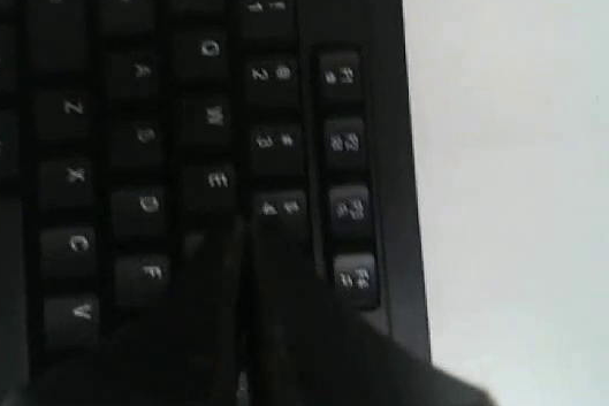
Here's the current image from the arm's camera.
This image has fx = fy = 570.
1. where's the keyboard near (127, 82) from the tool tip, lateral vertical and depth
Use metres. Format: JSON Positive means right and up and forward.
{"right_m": -0.031, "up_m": 0.032, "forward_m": 0.047}
